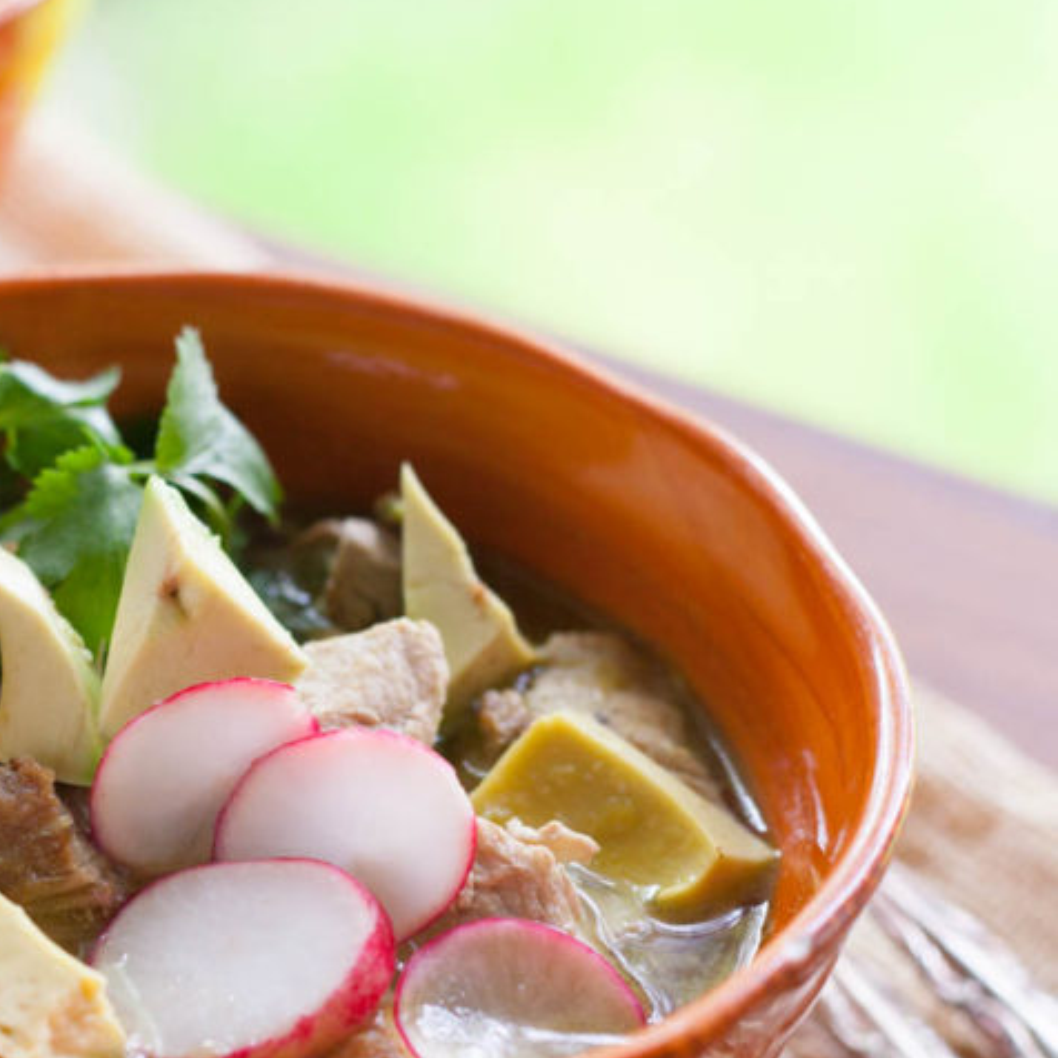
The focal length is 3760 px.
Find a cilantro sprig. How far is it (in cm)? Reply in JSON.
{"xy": [1, 490], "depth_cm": 46.3}
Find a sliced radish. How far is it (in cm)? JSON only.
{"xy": [245, 963], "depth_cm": 39.0}
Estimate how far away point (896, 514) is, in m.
0.53
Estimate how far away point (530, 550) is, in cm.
47.6
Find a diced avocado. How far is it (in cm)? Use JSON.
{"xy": [625, 814], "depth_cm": 42.9}
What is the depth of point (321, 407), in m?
0.48
